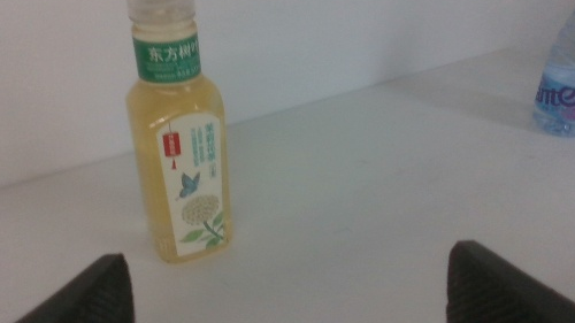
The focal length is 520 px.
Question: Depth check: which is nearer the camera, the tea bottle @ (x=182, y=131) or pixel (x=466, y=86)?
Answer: The tea bottle @ (x=182, y=131), it seems.

